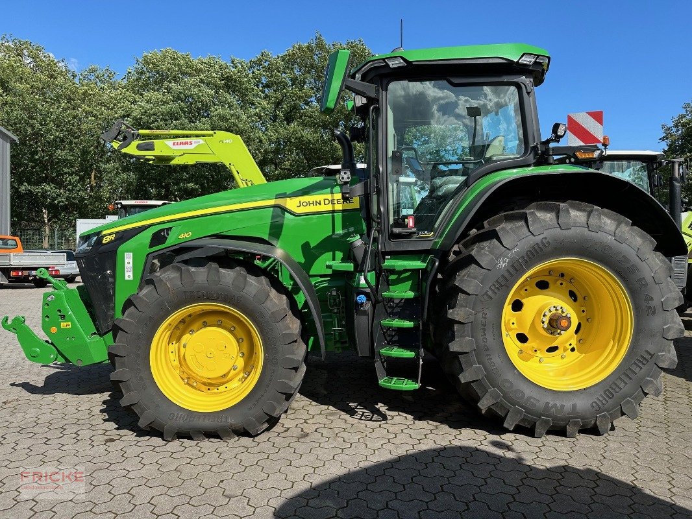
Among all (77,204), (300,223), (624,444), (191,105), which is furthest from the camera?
(77,204)

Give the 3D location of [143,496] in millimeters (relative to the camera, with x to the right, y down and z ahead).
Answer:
(-1143, 1337, 2805)

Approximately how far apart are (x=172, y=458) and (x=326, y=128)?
954 inches

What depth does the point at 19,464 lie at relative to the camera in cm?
320

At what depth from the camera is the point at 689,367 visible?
5395 millimetres

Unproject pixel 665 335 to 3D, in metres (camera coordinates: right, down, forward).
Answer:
(2.24, 0.54, 3.49)

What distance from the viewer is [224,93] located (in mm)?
23391

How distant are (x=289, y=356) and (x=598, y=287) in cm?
231

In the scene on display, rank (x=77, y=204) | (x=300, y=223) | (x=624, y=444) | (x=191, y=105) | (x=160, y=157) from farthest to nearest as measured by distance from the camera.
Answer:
1. (x=77, y=204)
2. (x=191, y=105)
3. (x=160, y=157)
4. (x=300, y=223)
5. (x=624, y=444)

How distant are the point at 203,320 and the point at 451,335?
1.84 m

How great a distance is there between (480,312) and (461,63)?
1.82 m

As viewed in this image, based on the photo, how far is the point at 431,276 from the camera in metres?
3.56

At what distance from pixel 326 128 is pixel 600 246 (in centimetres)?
2379

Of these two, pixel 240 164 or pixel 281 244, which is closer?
pixel 281 244

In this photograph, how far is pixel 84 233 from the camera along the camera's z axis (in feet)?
15.1

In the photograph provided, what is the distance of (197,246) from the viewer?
391 centimetres

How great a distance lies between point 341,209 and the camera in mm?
4094

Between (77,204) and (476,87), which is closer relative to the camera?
(476,87)

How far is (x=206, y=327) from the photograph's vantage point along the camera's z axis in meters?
3.74

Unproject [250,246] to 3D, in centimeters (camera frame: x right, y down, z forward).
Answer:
(-72, -10, 374)

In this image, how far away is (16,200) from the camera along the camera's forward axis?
26.1m

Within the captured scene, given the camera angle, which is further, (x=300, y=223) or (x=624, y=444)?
(x=300, y=223)

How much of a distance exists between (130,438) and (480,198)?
3.03m
